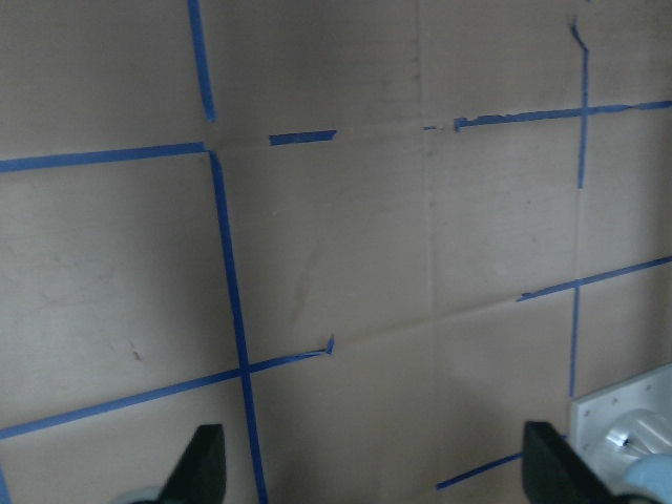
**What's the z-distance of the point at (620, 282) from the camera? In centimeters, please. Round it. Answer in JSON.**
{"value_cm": 74}

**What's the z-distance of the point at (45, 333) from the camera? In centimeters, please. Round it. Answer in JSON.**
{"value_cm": 44}

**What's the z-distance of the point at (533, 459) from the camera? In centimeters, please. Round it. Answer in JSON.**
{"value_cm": 14}

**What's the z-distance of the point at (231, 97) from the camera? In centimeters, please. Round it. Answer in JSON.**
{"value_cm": 47}

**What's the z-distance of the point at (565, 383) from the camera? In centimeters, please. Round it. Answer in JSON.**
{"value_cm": 74}

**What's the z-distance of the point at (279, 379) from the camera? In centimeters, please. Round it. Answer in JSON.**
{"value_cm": 55}

